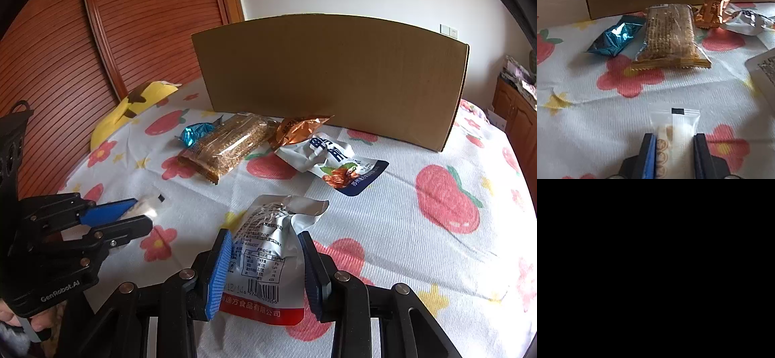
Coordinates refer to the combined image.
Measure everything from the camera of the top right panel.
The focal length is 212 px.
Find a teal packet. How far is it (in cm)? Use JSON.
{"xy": [616, 37], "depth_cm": 18.1}
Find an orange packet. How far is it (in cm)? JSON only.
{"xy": [712, 12], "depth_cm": 21.7}
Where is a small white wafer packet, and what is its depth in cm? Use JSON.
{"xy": [673, 146], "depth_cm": 11.5}
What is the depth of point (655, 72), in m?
0.175
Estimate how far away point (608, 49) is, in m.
0.177
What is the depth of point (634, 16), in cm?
20.4
